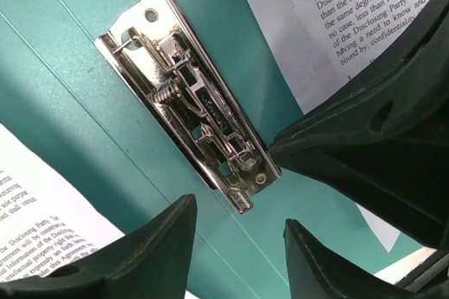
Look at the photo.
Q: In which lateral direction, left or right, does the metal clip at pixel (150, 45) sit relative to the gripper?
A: left
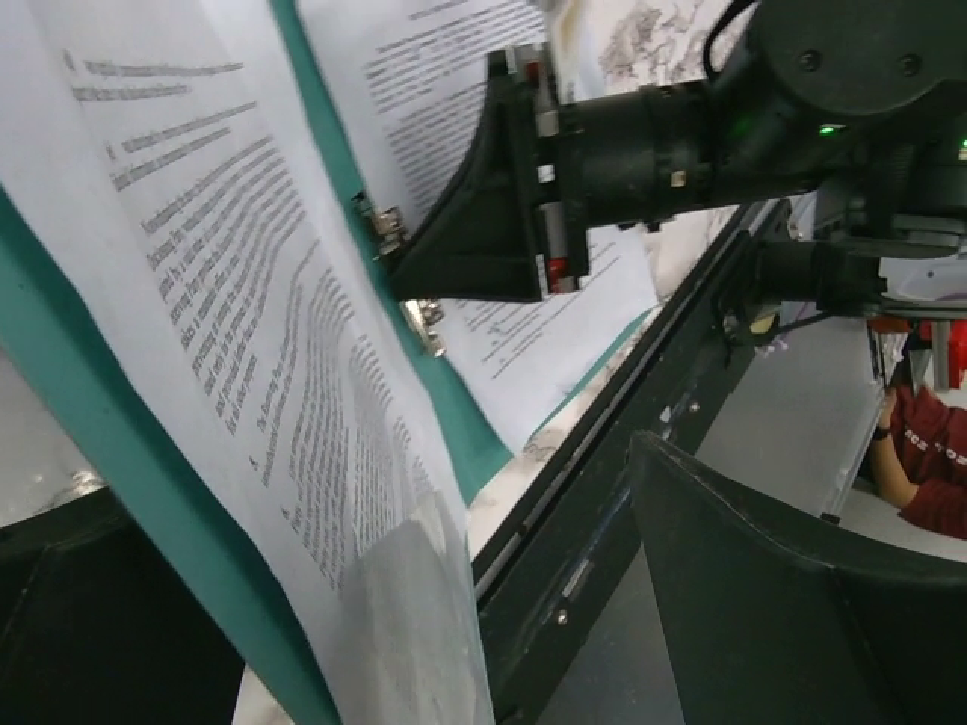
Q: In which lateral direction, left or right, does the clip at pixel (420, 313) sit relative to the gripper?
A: left
